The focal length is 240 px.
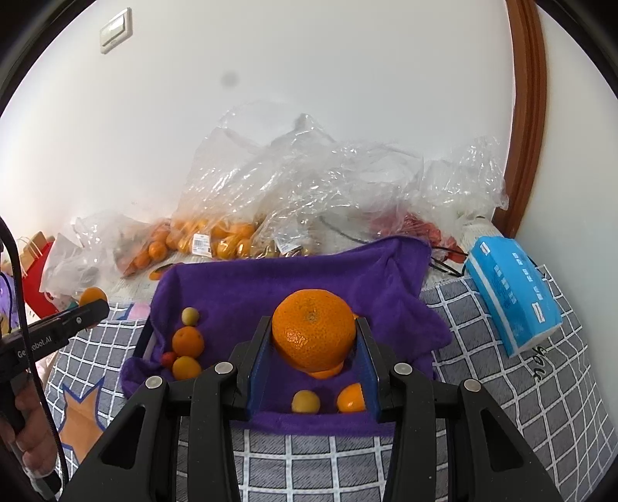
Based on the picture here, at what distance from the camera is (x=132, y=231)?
33.2 centimetres

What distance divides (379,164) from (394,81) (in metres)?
0.186

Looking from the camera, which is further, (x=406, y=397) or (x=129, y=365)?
(x=129, y=365)

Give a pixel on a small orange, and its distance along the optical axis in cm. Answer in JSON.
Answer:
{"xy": [352, 398], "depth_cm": 18.3}

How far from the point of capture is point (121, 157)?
1.133ft

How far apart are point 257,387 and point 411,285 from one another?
0.260 metres

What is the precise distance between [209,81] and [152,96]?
0.121m

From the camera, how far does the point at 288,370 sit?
0.234m

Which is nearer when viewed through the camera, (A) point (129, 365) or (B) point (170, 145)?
(A) point (129, 365)

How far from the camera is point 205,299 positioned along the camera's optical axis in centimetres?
31.7

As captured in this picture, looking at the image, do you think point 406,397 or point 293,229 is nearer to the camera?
point 406,397

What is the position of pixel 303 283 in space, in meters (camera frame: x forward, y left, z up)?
(0.319, 0.012, -0.028)

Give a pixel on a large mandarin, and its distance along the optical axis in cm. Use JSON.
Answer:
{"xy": [314, 334], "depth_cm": 9.8}

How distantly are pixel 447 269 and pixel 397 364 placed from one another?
0.928ft

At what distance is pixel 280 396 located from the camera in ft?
0.698

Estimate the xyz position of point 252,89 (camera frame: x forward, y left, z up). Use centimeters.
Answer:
(30.1, 9.8, 28.1)

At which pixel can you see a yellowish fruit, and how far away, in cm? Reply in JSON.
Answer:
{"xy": [305, 402], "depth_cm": 18.7}

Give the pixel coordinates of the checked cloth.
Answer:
(522, 386)

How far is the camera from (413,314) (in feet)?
0.766

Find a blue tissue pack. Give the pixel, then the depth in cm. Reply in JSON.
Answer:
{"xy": [512, 295], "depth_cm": 19.7}

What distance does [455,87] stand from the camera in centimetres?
27.9

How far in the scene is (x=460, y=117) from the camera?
316 millimetres
